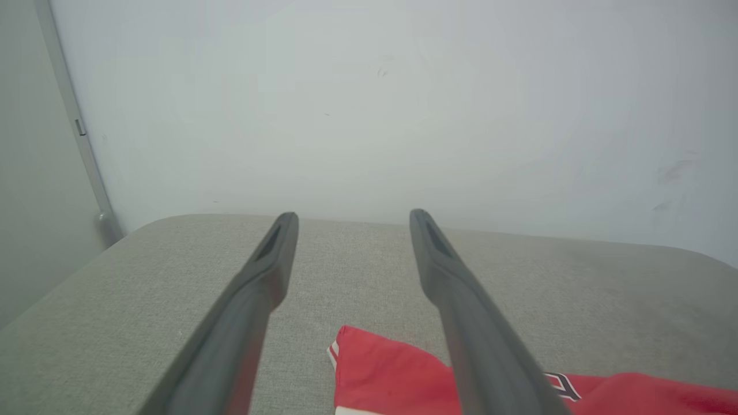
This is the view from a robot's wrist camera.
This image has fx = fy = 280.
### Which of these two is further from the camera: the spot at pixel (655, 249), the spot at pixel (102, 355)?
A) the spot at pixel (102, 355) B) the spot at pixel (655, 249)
B

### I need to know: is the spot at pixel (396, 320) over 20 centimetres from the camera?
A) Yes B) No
A

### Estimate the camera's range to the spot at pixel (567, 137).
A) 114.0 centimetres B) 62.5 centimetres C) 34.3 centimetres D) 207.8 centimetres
B

